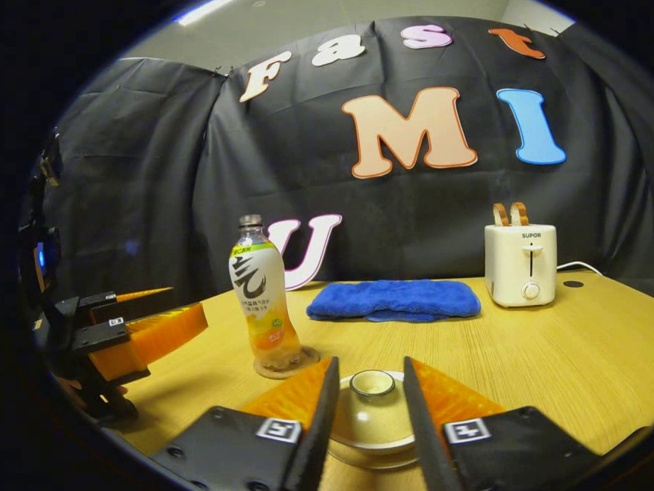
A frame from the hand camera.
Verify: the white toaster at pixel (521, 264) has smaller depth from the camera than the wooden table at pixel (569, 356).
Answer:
No.
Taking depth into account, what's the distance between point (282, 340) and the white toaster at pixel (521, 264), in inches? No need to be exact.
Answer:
About 16 in apart.
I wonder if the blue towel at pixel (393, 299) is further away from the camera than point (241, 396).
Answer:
Yes.
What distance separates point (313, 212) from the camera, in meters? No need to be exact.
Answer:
Point (313, 212) sits about 0.80 m away.
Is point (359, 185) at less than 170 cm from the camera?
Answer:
Yes.
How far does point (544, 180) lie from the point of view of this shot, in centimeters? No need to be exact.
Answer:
Point (544, 180) sits about 44 cm away.
